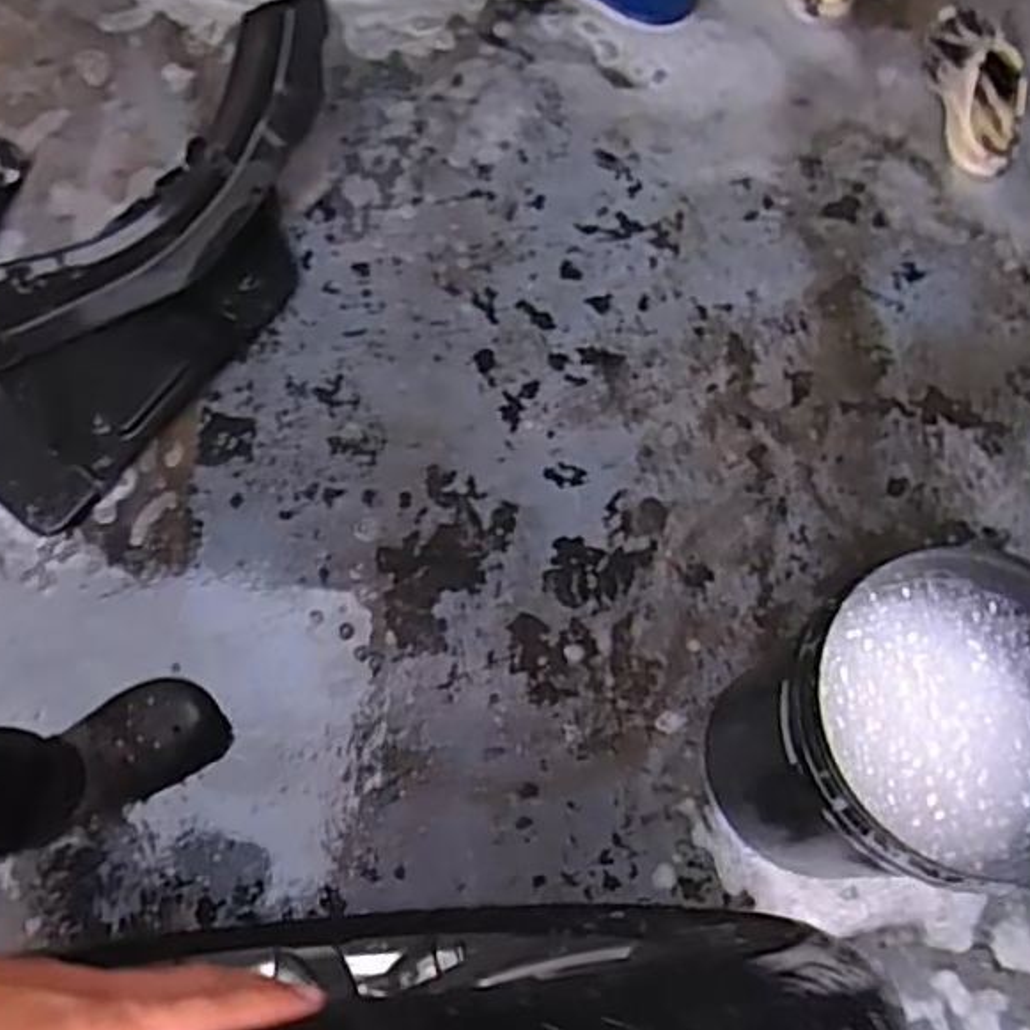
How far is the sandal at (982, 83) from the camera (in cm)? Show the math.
Endpoints: (951, 6), (994, 178)
Physical size ≈ 25.7 cm
Size in pixels = √((994 - 951)² + (178 - 6)²) = 177 px
Focal length ≈ 990 px
Depth = focal length × physical size / size in pixels = 990 × 25.7 / 177 = 143.7 cm
